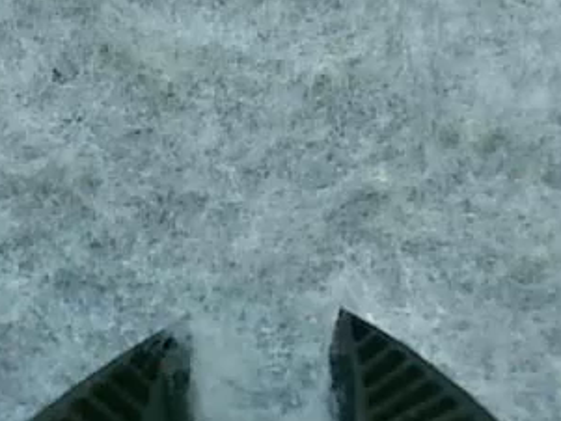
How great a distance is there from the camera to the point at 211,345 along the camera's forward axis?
0.13 meters

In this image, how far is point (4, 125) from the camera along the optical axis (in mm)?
133

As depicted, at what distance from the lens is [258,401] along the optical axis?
5.02 inches

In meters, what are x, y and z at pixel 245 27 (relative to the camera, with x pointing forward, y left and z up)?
(0.134, 0.006, 0.029)

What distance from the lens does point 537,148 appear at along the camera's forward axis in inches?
5.17

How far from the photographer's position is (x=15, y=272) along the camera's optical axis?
13.0 centimetres

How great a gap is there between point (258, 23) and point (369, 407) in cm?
6.2

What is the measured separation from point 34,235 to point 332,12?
59 millimetres

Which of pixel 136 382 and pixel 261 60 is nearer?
pixel 136 382

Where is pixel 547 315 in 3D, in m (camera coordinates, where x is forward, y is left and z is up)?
(0.128, -0.040, -0.016)

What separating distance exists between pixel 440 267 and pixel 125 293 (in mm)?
49

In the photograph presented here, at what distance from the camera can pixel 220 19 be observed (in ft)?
0.44

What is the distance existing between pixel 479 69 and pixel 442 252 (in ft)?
0.10

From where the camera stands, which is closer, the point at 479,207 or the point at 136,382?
the point at 136,382

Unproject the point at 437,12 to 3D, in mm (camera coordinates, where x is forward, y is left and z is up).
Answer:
(134, -25, 31)

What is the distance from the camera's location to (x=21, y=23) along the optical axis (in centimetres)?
13.5

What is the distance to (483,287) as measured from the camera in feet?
0.42

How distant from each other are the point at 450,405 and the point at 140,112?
6.4 centimetres

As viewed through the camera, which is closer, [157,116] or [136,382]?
[136,382]

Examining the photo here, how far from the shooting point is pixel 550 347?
5.03 inches
